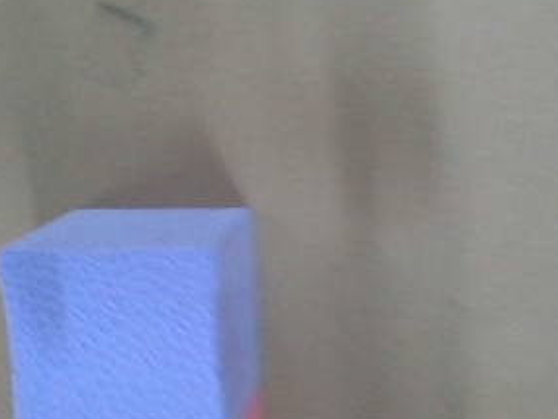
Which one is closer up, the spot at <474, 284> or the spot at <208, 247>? spot at <208, 247>
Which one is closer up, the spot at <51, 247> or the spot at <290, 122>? spot at <51, 247>
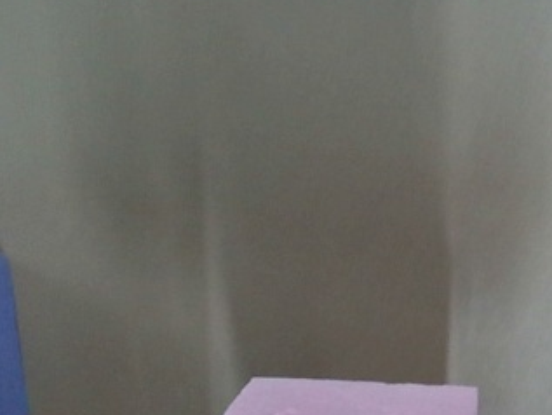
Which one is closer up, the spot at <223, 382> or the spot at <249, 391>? spot at <249, 391>
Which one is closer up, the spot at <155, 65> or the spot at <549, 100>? spot at <549, 100>
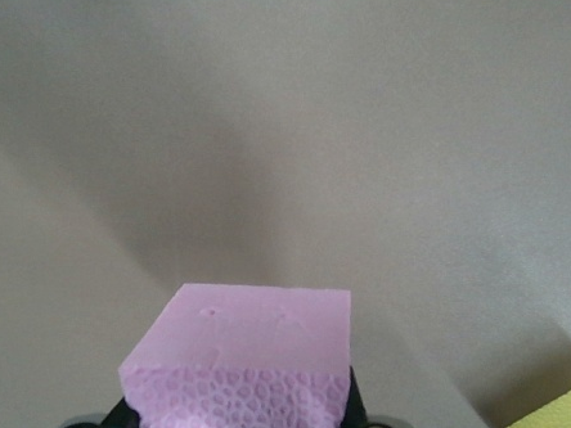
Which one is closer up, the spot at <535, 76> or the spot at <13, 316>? spot at <535, 76>
